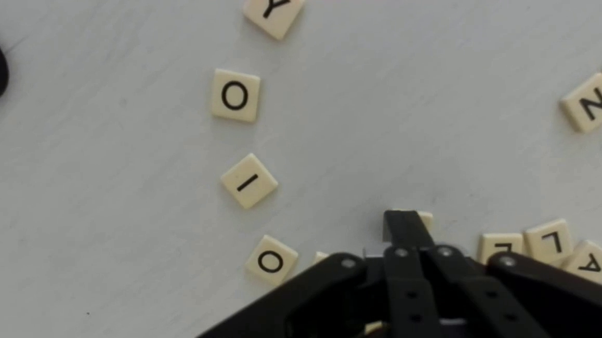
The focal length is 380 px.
> In this picture, how far from the camera is the tiles?
0.157 m
> How far is the flat black disc from where the picture was taken?
0.153 m
> Do you know how wide one of the tiles is?
0.019 m
